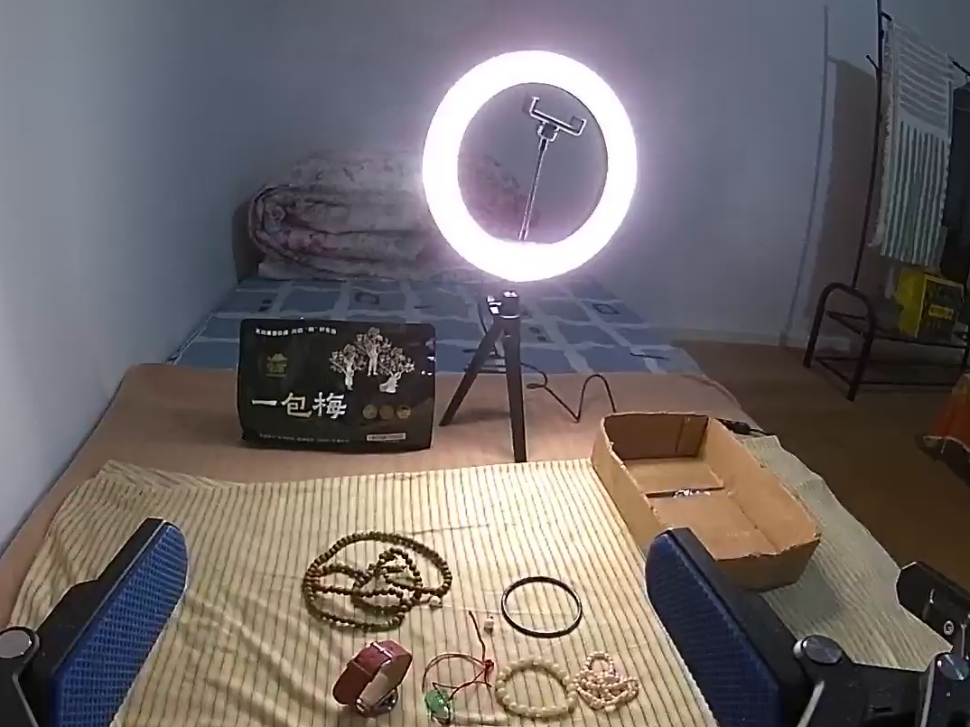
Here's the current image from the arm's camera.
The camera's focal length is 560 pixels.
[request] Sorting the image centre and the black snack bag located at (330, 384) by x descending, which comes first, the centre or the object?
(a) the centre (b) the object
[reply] (a)
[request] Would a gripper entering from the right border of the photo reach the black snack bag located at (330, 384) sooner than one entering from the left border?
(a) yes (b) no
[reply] (b)
